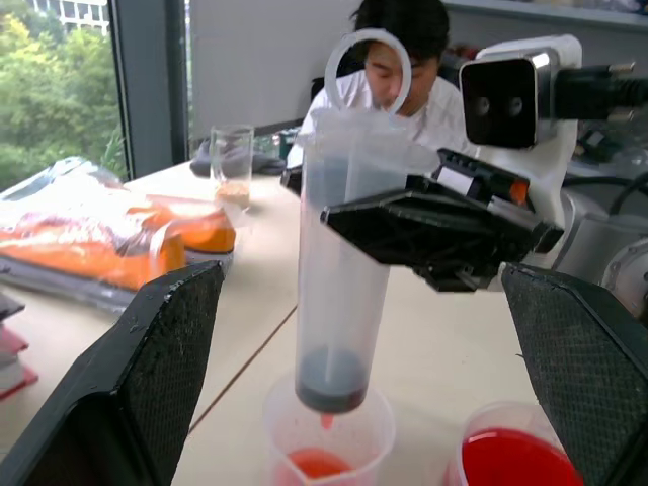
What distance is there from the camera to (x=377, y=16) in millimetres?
821

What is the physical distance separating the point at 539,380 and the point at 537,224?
8.0 cm

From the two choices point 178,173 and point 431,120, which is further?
point 431,120

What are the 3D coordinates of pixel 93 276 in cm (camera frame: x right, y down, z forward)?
(-22.3, 3.0, 38.4)

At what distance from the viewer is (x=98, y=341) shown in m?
0.066

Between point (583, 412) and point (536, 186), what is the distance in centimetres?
14.2

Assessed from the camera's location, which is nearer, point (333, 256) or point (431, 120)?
point (333, 256)

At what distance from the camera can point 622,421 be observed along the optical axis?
6.1 centimetres

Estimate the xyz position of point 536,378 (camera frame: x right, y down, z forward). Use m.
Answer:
(0.046, 0.029, 0.086)

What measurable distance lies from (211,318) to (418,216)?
7.9 cm

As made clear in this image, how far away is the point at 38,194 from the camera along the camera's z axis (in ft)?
1.498

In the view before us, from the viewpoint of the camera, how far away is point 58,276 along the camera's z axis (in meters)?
0.390

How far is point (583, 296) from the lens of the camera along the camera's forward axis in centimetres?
7.2

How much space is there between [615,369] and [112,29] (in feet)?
4.010

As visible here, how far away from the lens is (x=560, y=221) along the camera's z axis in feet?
0.595

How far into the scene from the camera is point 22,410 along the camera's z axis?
0.295 metres

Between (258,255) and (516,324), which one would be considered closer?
(516,324)
